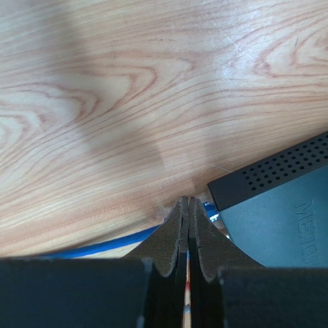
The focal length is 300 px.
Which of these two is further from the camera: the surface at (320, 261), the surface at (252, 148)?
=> surface at (320, 261)
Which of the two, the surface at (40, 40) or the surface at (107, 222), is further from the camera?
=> surface at (107, 222)
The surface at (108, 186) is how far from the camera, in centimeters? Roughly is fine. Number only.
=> 17
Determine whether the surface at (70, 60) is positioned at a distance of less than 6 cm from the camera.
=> No
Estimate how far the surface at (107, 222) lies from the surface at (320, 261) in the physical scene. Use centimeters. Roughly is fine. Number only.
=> 16
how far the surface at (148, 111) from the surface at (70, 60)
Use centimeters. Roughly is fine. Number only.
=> 4
